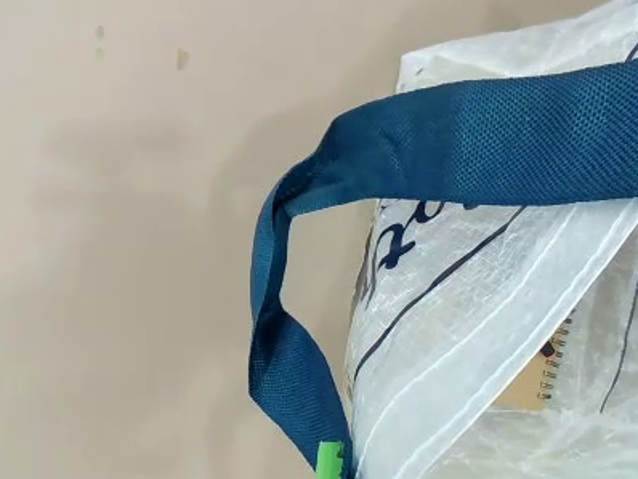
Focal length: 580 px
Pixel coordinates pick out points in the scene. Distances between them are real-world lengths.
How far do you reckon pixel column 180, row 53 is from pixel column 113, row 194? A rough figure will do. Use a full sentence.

The distance of pixel column 180, row 53 from pixel column 113, row 194 is about 4 in.

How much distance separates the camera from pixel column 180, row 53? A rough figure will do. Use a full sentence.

The z-distance from the camera to pixel column 180, row 53 is 14 in.

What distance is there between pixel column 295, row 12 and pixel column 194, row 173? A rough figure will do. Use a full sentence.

Pixel column 194, row 173 lies at a distance from pixel column 295, row 12 of about 5 in.

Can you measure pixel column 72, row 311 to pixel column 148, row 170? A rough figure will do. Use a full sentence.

Going straight from pixel column 72, row 311 to pixel column 148, row 170 covers 4 in.

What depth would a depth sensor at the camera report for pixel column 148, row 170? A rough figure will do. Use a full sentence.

The z-distance from the camera to pixel column 148, row 170 is 14 in.

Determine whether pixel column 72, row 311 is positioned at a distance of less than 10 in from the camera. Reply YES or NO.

NO

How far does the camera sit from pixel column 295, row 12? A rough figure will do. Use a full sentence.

Seen from the camera, pixel column 295, row 12 lies at a depth of 14 in.

